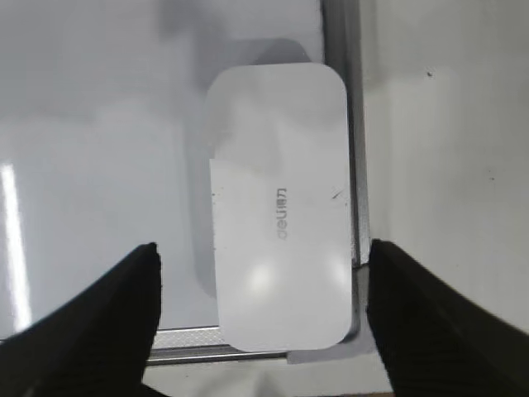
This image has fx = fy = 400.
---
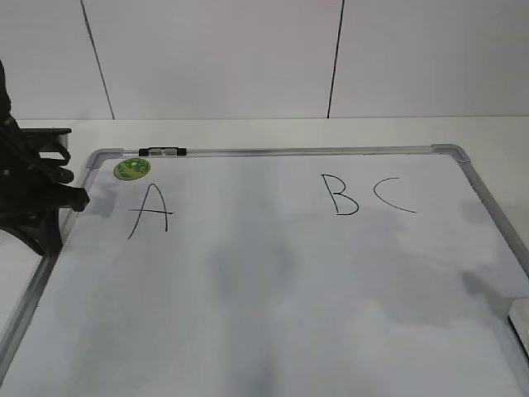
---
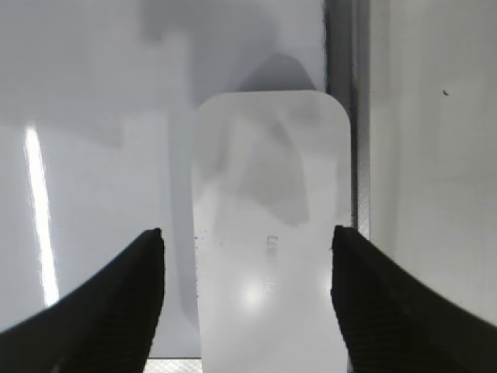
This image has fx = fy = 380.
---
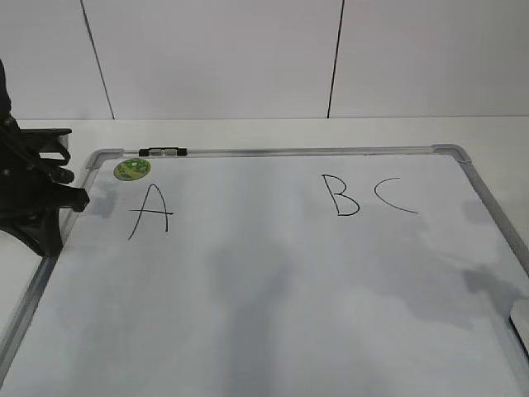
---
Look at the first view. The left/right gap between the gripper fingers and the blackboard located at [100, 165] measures 8.1 centimeters left.
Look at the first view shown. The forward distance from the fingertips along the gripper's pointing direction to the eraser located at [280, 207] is 5.6 centimeters.
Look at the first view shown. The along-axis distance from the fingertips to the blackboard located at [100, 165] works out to 9.7 centimeters.
